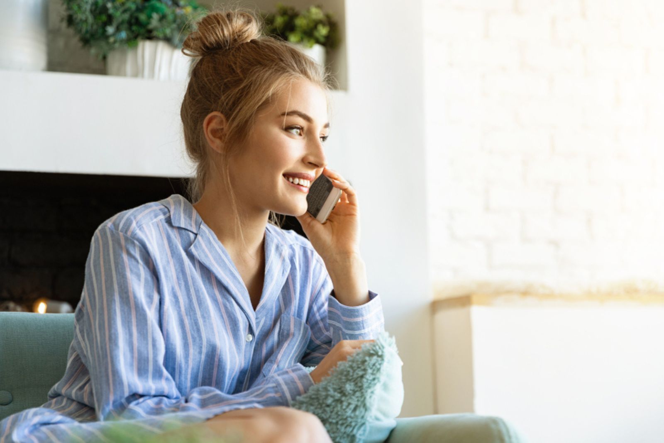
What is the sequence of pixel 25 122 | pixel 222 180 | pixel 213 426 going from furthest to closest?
pixel 25 122
pixel 222 180
pixel 213 426

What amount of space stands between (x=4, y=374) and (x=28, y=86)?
105 centimetres

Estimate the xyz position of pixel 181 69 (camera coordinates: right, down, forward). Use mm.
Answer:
(-477, -481, 2365)

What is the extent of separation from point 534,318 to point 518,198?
81 cm

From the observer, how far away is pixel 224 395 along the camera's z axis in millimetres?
1053

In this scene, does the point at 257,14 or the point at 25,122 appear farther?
the point at 257,14

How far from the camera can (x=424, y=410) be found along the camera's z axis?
95.7 inches

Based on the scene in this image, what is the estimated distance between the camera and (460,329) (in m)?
2.23

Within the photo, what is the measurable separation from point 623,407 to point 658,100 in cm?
146

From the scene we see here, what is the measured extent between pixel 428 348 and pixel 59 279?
4.12 feet

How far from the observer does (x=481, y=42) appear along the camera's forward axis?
9.56ft

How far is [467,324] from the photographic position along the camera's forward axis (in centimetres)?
219

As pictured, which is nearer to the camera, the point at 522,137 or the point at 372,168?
the point at 372,168

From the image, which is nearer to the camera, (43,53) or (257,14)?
(43,53)

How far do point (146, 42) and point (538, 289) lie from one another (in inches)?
56.1

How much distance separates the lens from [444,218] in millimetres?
2832

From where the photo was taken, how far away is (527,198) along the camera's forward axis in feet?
9.55

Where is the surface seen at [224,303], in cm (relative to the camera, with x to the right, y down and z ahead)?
(-18, 14, 125)

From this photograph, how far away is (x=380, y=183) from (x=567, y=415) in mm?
905

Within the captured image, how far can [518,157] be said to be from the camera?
9.59ft

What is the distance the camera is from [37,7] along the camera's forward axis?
231 centimetres

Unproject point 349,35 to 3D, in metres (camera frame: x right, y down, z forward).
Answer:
(0.06, -0.61, 2.46)

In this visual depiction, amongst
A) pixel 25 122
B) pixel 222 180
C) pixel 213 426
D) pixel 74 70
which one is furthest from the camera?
pixel 74 70
